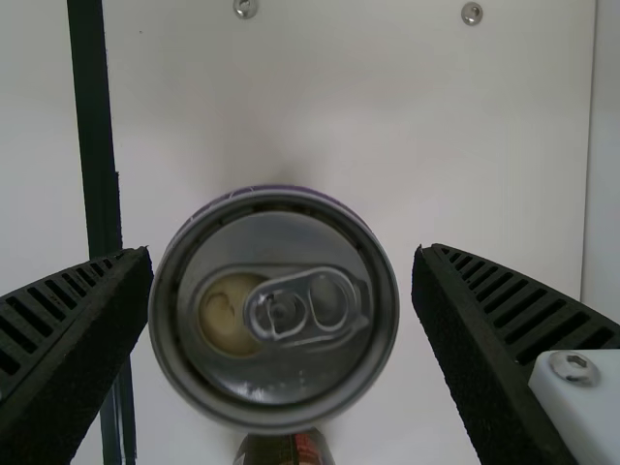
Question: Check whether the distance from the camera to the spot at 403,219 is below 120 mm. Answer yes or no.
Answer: no

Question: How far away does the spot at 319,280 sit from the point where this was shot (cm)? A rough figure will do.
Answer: The spot at 319,280 sits about 8 cm away.

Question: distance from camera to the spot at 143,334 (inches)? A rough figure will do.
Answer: It's about 9 in away.

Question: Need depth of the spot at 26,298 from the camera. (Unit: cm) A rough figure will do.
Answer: Roughly 8 cm from the viewpoint.

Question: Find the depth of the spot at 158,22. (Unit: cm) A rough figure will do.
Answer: Estimated at 21 cm.

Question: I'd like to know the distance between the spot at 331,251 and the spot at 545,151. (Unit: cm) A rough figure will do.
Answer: I get 23 cm.

